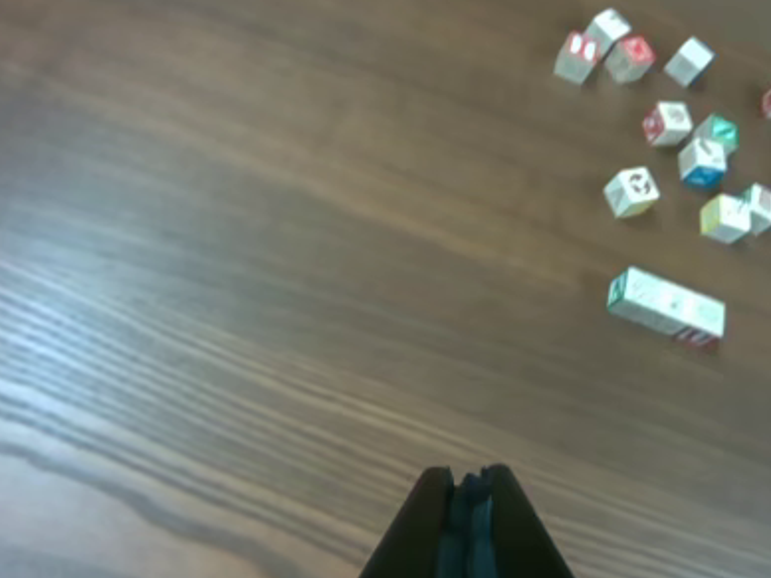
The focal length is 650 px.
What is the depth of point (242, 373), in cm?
41.9
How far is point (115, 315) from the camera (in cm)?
41.1
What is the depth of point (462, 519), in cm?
8.1
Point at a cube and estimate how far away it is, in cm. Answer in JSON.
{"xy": [682, 313], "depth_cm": 50.5}
